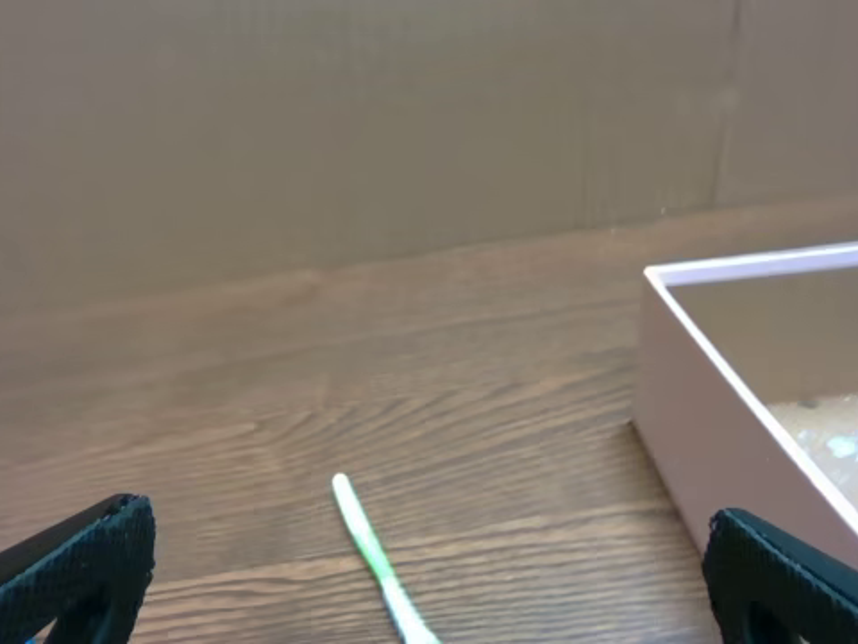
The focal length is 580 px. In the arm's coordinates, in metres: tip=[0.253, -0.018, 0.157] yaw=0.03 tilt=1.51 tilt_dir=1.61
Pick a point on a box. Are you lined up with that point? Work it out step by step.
Box: at (815, 405)
Spot straight below the gripper: below the picture
Error right in the picture ≈ 0.222 m
Error up in the picture ≈ 0.213 m
Picture right, in the arm's axes = (cos(yaw), sin(yaw)) = (cos(0.03), sin(0.03)) = (1.000, 0.030)
Picture up, in the arm's axes = (-sin(yaw), cos(yaw)) = (-0.030, 1.000)
Move = error right × picture right + error up × picture up = 0.222 × (1.000, 0.030) + 0.213 × (-0.030, 1.000) = (0.216, 0.220) m
Goal = tip + move = (0.253, -0.018) + (0.216, 0.220) = (0.469, 0.202) m
Distance to move = √(0.216² + 0.220²) = 0.308 m
Lined up (within 0.02 m)? 0.308 ≥ 0.02, so no
